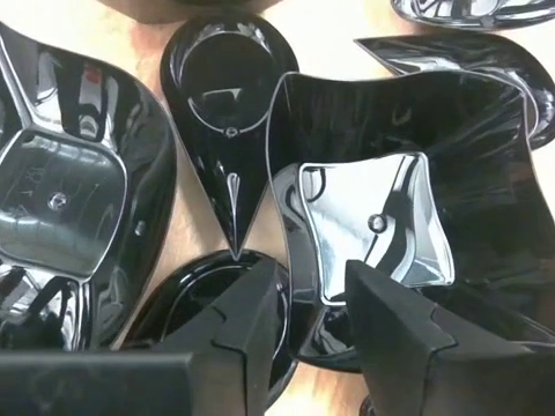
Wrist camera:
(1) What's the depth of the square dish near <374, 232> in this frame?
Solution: 142 mm
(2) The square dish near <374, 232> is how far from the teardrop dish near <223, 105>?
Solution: 75 mm
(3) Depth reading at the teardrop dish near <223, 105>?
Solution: 142 mm
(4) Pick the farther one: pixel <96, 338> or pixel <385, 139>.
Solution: Pixel <385, 139>
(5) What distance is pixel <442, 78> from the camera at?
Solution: 128 mm
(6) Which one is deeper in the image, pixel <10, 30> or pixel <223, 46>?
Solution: Pixel <223, 46>
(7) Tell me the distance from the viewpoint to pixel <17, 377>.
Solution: 35 mm
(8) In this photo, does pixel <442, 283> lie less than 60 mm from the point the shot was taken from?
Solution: No
